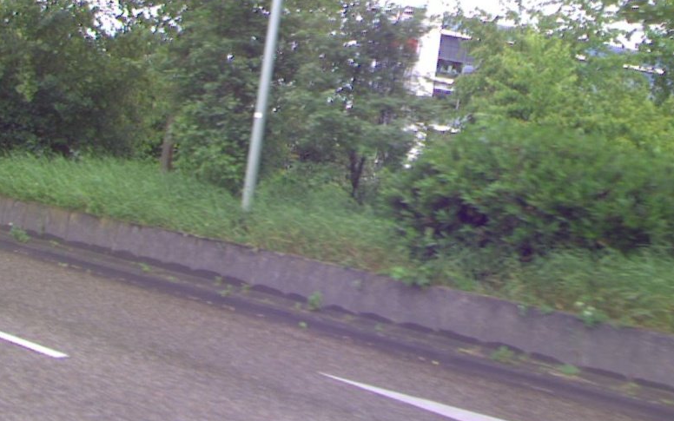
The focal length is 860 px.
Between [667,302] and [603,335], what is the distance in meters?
0.66

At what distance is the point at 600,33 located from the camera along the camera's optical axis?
25209 millimetres

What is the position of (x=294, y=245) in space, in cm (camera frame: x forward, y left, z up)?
(1030, 51, -39)

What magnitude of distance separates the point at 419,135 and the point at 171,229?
348 centimetres

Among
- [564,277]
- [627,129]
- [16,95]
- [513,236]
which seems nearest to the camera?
[564,277]

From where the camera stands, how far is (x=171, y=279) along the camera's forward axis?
10711 millimetres

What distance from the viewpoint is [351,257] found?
9.78 meters

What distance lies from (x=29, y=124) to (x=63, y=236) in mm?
3633

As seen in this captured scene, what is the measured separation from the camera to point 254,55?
1219 cm

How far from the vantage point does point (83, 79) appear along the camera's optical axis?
1488cm

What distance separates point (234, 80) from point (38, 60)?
468cm

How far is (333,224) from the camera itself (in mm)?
10117

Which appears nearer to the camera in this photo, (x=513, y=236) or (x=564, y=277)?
(x=564, y=277)

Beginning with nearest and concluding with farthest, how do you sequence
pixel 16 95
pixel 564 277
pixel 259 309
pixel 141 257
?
pixel 564 277
pixel 259 309
pixel 141 257
pixel 16 95

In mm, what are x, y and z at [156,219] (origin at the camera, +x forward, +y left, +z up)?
(11509, 2411, -111)

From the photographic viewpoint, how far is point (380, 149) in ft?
35.7

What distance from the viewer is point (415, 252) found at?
9791 millimetres

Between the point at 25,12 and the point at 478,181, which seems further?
the point at 25,12

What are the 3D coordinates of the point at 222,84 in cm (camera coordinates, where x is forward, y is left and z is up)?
(1159, 155, 165)

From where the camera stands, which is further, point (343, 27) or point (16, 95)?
point (16, 95)

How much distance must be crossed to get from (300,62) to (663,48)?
20.0 m

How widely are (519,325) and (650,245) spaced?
1556 mm

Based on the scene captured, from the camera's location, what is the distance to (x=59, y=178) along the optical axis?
12878 millimetres
